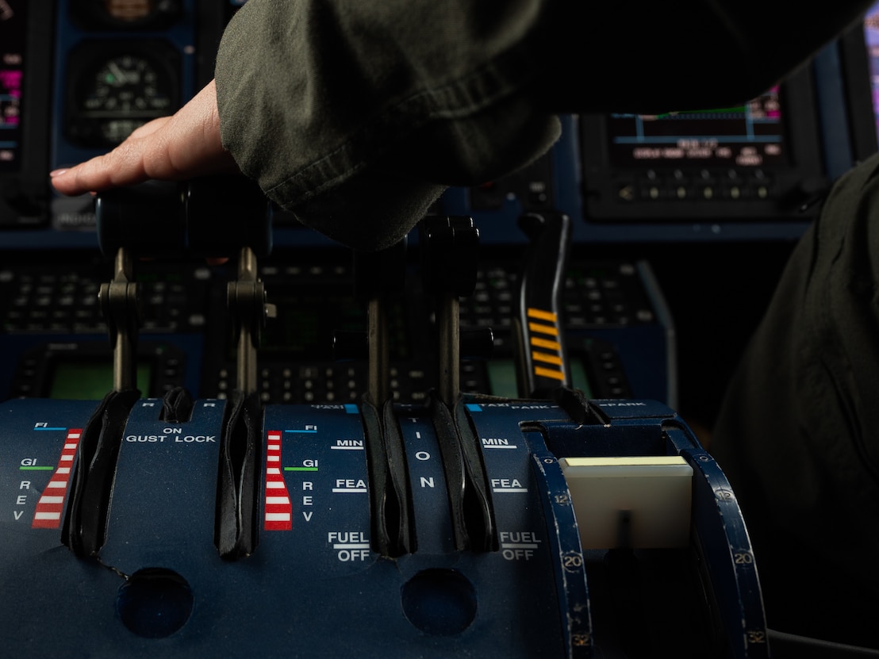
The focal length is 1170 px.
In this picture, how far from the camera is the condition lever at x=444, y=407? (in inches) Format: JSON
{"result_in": 15}
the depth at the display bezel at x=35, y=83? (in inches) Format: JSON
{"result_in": 31}
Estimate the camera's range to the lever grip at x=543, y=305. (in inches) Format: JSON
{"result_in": 21}
